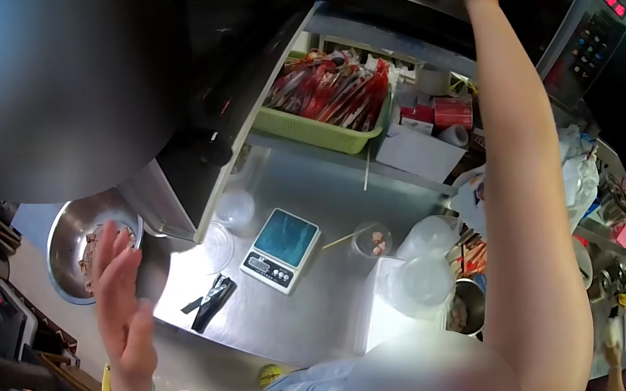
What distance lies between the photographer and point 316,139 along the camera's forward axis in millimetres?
622

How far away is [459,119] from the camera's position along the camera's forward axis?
0.53m

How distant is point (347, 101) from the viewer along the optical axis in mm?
639

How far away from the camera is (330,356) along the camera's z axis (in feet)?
2.10

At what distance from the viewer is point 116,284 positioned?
0.18m

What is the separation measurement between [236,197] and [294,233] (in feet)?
0.68

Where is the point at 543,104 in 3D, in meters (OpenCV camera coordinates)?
(0.234, -0.098, 0.206)

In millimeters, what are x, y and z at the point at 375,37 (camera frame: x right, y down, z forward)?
(93, -244, 378)

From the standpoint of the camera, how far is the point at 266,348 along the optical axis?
630mm

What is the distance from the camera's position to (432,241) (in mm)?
597

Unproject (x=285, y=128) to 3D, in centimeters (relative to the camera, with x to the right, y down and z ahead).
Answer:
(-6.3, -15.1, 62.6)

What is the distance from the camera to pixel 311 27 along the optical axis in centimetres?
38.1

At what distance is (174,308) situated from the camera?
0.65 meters

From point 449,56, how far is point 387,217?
24.36 inches
